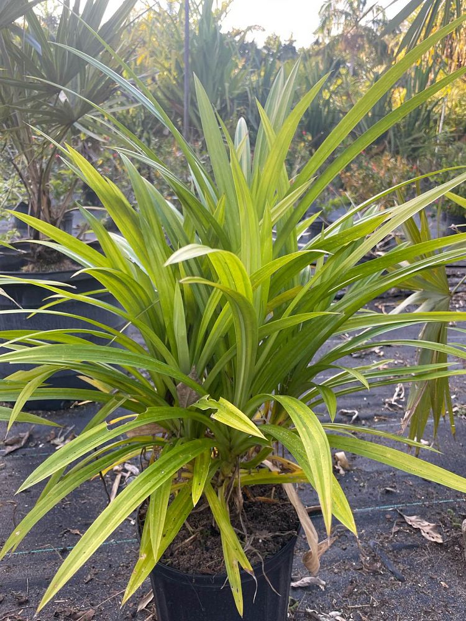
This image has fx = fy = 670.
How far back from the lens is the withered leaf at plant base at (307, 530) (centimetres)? 109.6 cm.
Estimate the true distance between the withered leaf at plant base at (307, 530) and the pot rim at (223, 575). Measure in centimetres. 16.8 cm.
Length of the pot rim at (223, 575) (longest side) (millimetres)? 248 mm.
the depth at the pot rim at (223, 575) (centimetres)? 113.0 cm.
